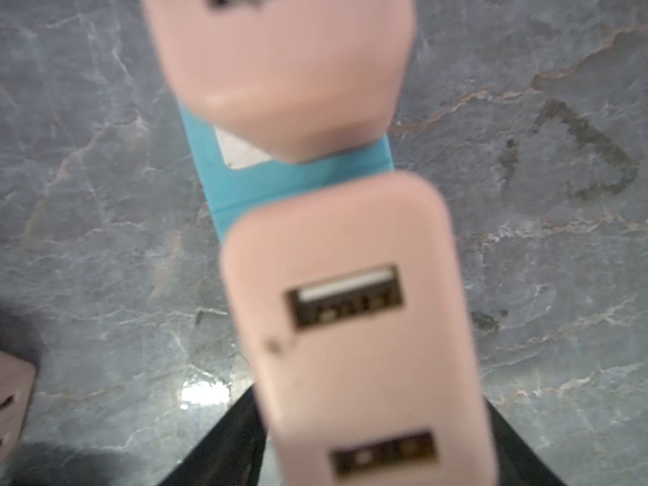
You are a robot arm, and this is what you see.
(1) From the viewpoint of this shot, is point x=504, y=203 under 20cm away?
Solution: yes
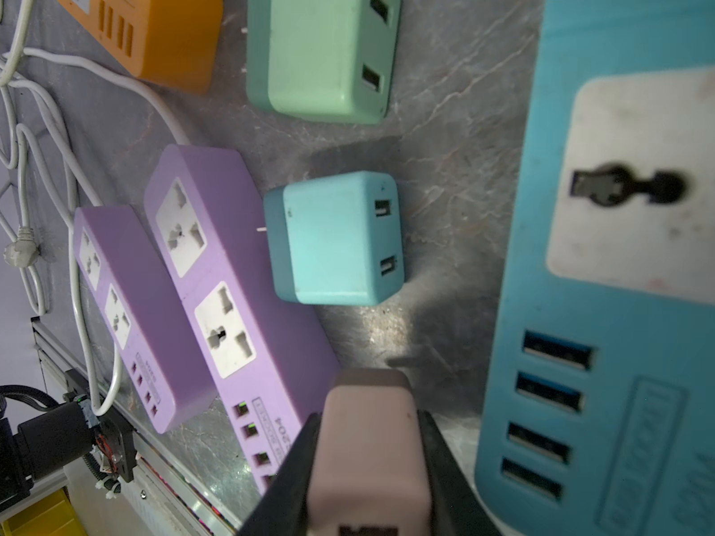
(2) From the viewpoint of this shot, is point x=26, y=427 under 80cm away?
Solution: yes
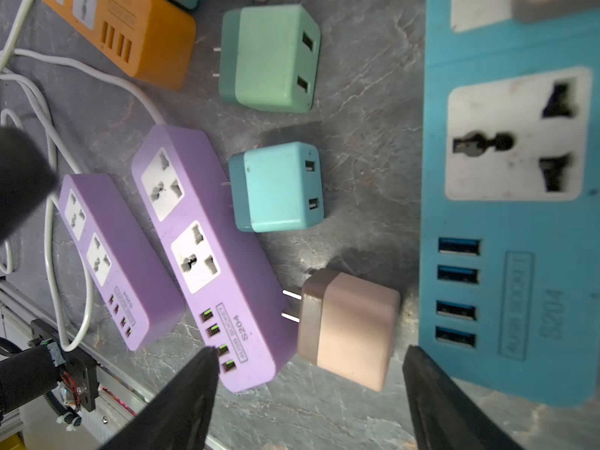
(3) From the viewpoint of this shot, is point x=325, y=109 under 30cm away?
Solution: yes
